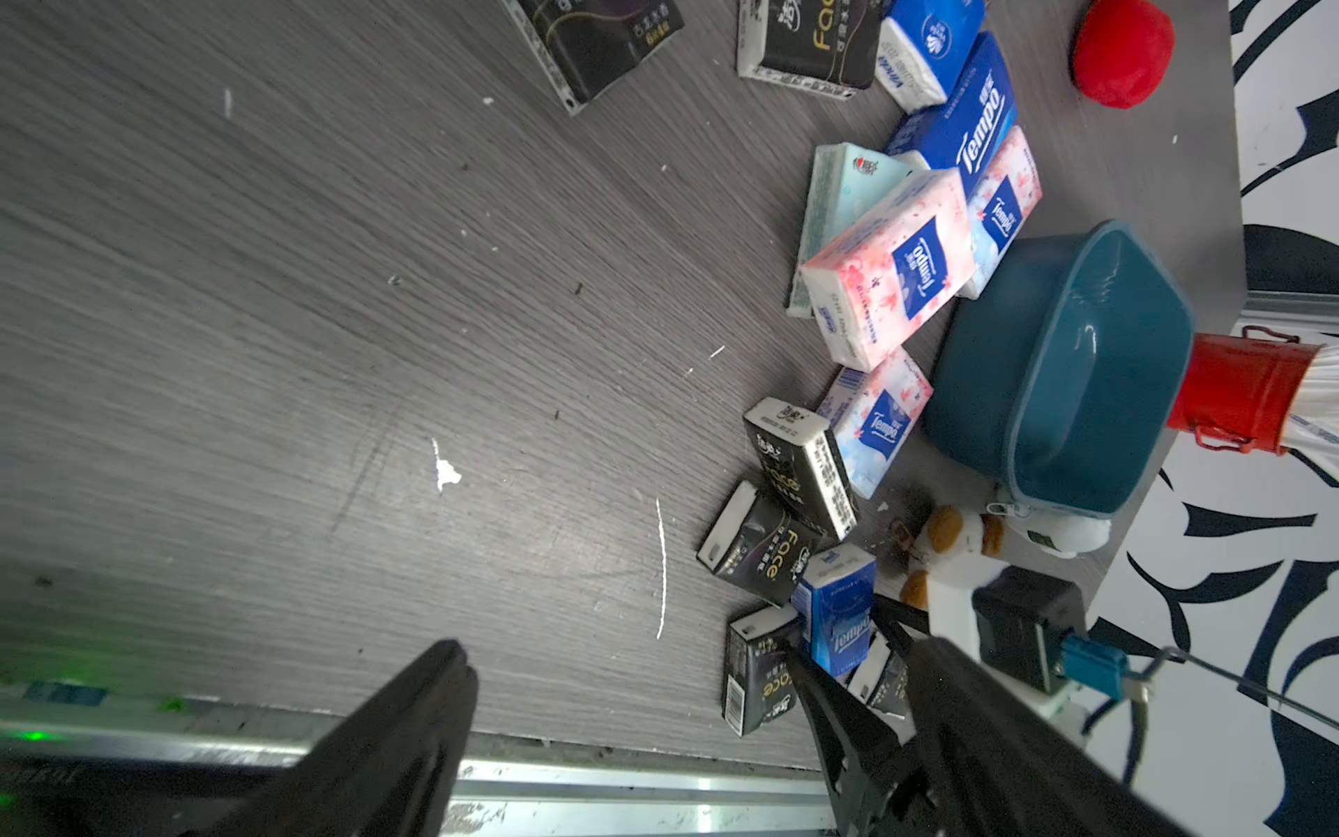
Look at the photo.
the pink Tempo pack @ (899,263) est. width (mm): 53
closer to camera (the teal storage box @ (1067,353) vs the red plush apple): red plush apple
